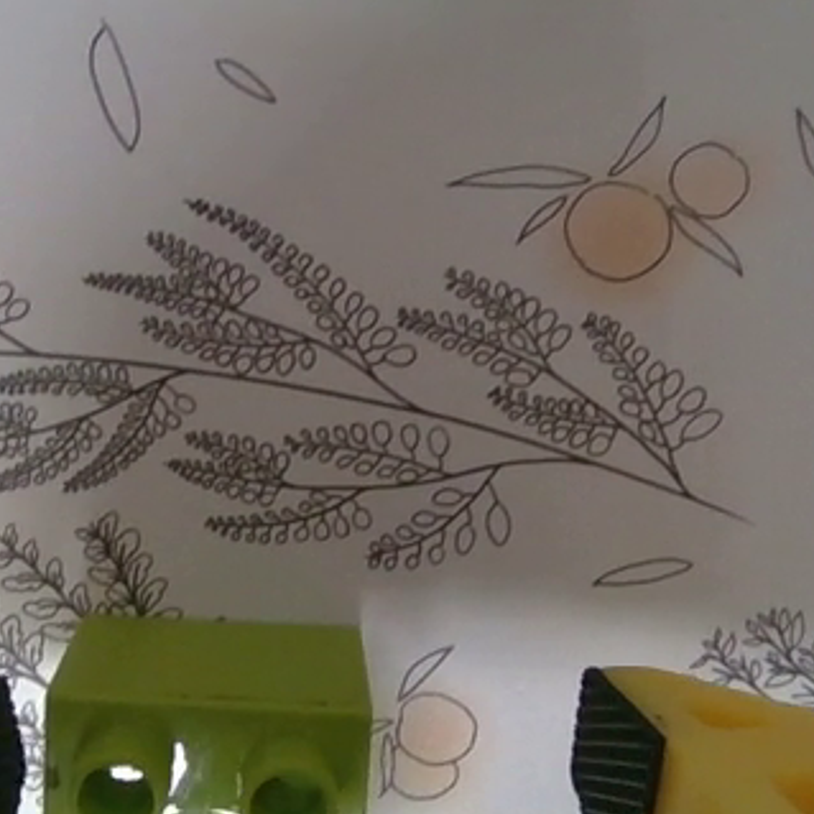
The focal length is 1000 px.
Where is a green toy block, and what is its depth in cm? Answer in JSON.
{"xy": [210, 741], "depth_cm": 9.4}
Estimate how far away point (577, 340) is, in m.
0.109
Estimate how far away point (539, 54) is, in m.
0.105
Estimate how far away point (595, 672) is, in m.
0.090
